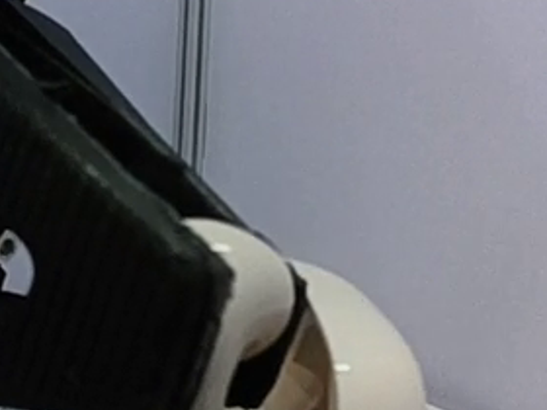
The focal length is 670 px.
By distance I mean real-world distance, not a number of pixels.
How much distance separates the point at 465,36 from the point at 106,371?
2.048 ft

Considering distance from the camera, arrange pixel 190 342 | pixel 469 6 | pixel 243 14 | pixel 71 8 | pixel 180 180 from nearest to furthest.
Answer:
pixel 190 342, pixel 180 180, pixel 469 6, pixel 71 8, pixel 243 14

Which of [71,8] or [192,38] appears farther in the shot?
[192,38]

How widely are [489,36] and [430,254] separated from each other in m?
0.22

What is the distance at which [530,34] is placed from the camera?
57.4 cm

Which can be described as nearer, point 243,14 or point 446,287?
point 446,287

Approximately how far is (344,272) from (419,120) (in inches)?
7.45

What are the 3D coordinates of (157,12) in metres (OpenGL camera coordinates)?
(-0.149, 0.253, -0.850)

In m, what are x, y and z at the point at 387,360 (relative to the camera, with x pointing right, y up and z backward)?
(0.012, -0.015, -0.066)

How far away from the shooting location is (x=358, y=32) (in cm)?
70.5

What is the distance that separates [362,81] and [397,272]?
20.4 centimetres

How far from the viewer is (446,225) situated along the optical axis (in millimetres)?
653

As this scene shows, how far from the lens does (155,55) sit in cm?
86.0

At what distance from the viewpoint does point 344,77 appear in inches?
28.50

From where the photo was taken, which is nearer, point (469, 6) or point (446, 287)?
point (469, 6)

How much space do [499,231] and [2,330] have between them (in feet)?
1.99

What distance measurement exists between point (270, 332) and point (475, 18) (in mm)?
606

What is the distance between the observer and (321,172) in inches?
29.95

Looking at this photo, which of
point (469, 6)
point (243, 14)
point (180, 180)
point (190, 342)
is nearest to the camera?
point (190, 342)

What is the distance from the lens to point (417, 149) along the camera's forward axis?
26.45 inches

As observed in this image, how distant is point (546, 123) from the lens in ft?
1.88

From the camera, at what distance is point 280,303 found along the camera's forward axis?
0.07m

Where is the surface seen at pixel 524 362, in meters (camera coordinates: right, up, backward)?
(0.241, -0.147, -0.602)
